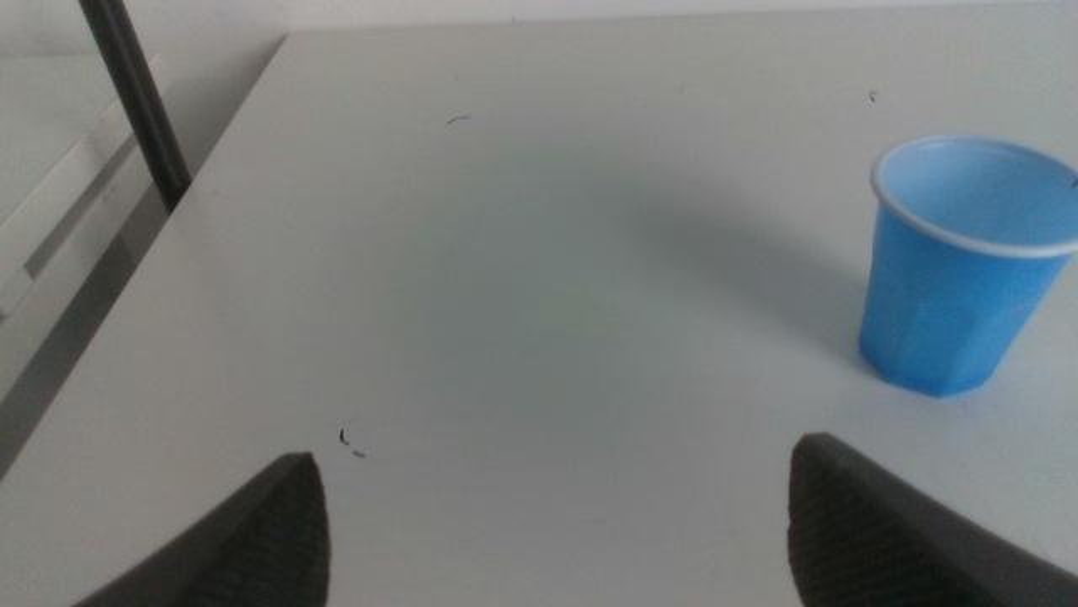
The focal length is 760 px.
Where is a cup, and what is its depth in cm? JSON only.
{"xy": [967, 262], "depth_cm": 24.1}
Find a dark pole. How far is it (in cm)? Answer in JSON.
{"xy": [137, 93], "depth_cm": 39.2}
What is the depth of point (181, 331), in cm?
34.1
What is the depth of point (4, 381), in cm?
40.5
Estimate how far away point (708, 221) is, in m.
0.382
